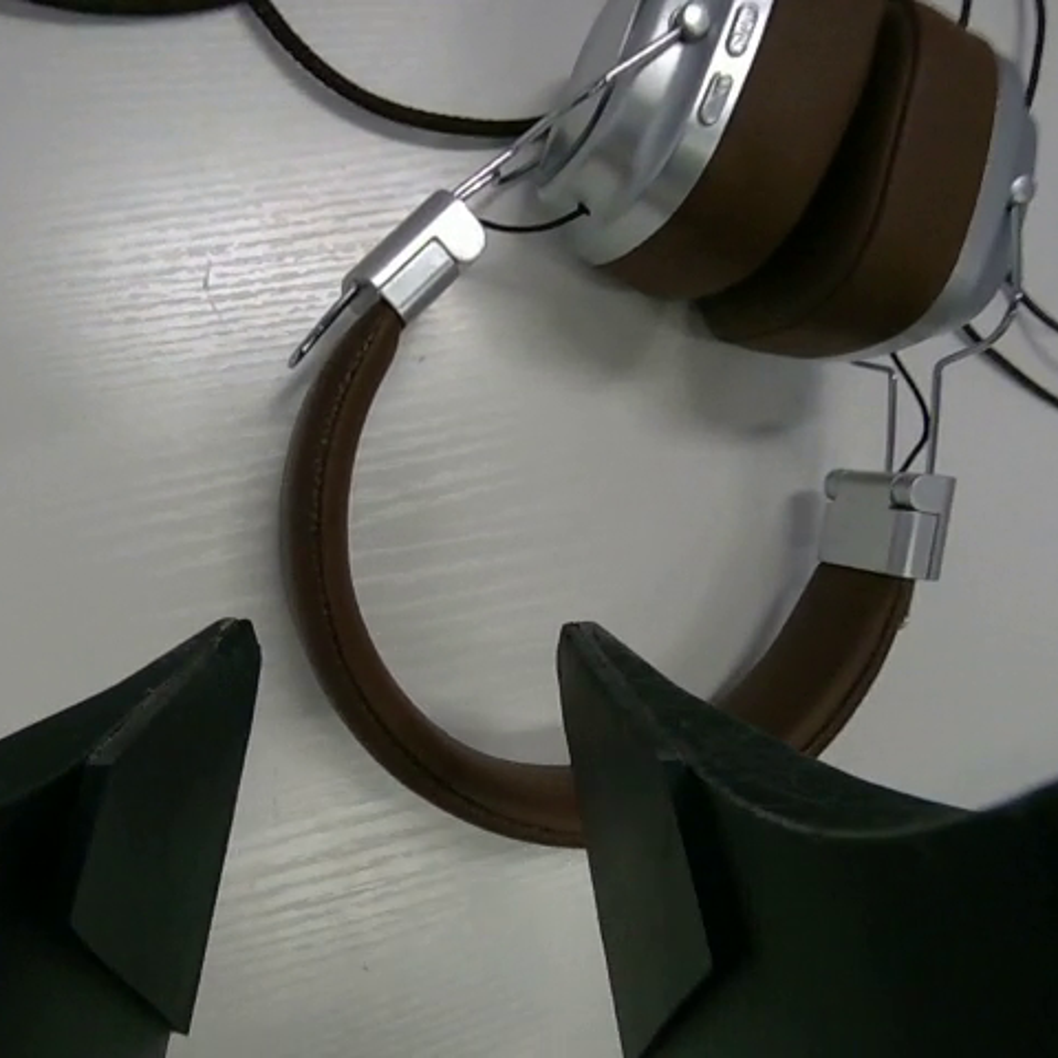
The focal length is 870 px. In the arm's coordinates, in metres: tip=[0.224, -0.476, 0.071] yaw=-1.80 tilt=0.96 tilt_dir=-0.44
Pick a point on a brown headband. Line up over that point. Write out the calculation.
Brown headband: pixel (314, 578)
Spot straight below the gripper: (360, 624)
Gap right in the picture: about -0.011 m
Gap up in the picture: about 0.010 m
Picture right, in the arm's axes = (cos(yaw), sin(yaw)) = (cos(-1.80), sin(-1.80)) = (-0.227, -0.974)
Picture up, in the arm's axes = (-sin(yaw), cos(yaw)) = (0.974, -0.227)
Move = gap right * picture right + gap up * picture up = -0.011 * (-0.227, -0.974) + 0.010 * (0.974, -0.227) = (0.012, 0.008) m
Goal = tip + move = (0.224, -0.476) + (0.012, 0.008) = (0.236, -0.468) m
Distance to move = sqrt(0.012^2 + 0.008^2) = 0.014 m
Lined up already (within 0.02 m)? 0.014 < 0.02, so yes
